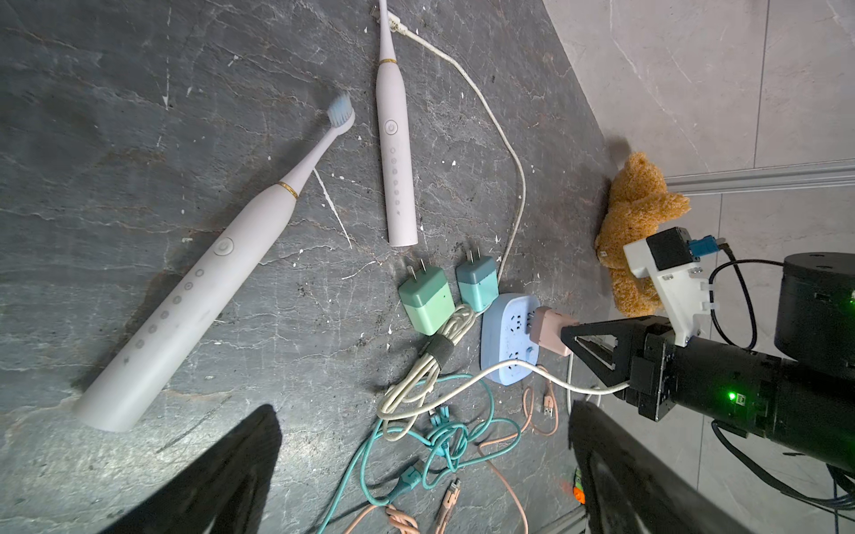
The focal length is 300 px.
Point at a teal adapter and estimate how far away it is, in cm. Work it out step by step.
Location: (476, 281)
Edge pixels: (457, 285), (497, 282)
Size in the image = sqrt((497 - 457)^2 + (285 - 282)^2) = 40 px
Physical size: about 4.4 cm
Distance from the camera = focal length * physical size / size in the image = 300 * 4.4 / 40 = 33.0 cm
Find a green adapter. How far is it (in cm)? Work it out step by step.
Location: (426, 300)
Edge pixels: (416, 271), (440, 327)
Size in the image = sqrt((440 - 416)^2 + (327 - 271)^2) = 61 px
Physical size: about 5.3 cm
Distance from the camera = focal length * physical size / size in the image = 300 * 5.3 / 61 = 26.1 cm
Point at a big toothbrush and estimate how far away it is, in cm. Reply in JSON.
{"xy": [198, 295], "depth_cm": 15.3}
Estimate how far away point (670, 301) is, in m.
0.251
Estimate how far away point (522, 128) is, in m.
0.402
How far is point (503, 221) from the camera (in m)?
0.381
